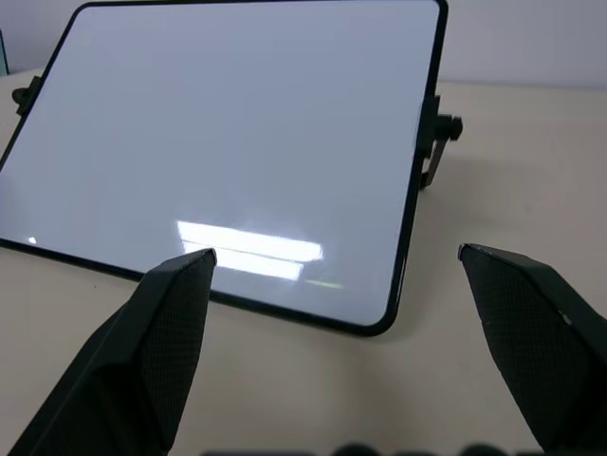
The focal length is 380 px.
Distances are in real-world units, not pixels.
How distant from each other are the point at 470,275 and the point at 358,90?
0.506 ft

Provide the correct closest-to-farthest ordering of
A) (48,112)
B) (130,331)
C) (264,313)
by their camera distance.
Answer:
(130,331) → (264,313) → (48,112)

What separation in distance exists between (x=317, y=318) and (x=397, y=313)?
0.137 ft

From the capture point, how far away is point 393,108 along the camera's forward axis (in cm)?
21.4

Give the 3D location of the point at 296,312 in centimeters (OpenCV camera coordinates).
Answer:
(-0.1, 4.2, 18.8)

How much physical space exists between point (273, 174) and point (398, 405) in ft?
0.44

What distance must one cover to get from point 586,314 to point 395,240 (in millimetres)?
124

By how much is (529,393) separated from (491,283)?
0.082ft

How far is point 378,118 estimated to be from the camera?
21.3cm

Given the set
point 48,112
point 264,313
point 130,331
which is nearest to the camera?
point 130,331

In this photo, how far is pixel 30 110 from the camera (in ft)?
0.93

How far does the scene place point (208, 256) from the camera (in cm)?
9.8

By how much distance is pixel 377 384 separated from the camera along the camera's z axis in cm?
16.2

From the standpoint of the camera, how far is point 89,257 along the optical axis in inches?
8.79

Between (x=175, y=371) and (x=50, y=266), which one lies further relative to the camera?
(x=50, y=266)

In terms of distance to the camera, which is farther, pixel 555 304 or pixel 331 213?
pixel 331 213

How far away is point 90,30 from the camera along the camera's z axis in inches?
11.68

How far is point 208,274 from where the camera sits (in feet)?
0.32

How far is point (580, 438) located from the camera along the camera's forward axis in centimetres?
6.3

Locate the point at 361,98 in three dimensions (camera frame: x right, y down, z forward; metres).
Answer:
(0.037, -0.076, 0.220)

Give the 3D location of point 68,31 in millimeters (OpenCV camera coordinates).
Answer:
(-189, -161, 304)

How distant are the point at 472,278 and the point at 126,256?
0.620 feet
